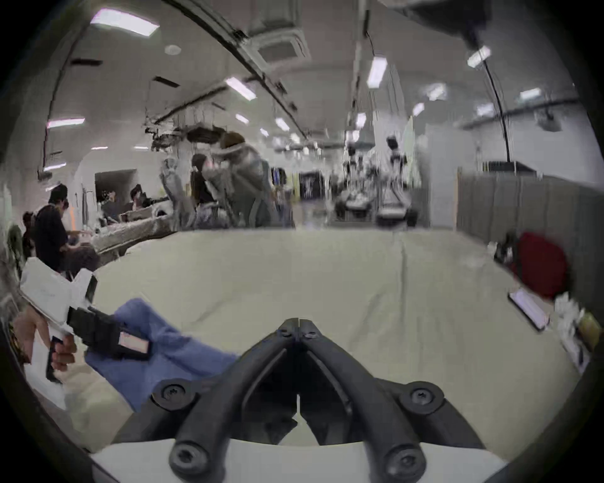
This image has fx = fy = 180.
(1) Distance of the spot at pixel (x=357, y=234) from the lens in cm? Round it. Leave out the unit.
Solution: 92
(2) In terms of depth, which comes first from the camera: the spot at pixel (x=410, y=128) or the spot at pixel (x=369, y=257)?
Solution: spot at pixel (x=369, y=257)
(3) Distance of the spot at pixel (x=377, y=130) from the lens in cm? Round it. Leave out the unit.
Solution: 460
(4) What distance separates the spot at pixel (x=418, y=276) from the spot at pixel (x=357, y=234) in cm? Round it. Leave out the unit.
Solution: 49
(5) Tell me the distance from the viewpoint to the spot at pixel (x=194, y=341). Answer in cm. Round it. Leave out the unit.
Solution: 26
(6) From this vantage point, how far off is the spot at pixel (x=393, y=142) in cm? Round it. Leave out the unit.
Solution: 240
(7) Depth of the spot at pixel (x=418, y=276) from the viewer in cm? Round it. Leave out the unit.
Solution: 45
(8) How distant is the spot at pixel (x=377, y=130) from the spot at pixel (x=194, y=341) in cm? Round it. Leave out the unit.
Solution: 623
